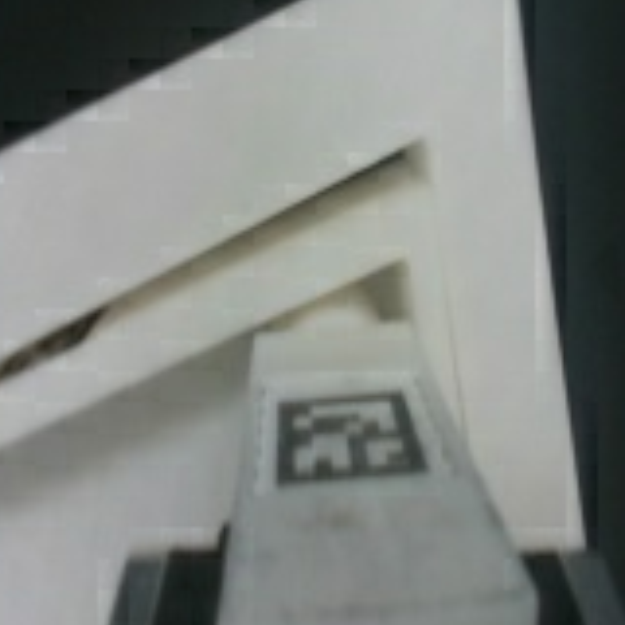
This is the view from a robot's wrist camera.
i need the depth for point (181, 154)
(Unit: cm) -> Approximately 11.4cm.
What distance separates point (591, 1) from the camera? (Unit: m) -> 0.141m from the camera.
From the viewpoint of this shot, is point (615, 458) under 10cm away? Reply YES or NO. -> NO.
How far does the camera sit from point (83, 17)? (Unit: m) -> It's about 0.137m away.
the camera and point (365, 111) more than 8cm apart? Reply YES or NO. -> YES.
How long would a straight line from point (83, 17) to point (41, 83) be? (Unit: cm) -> Around 1.3cm.
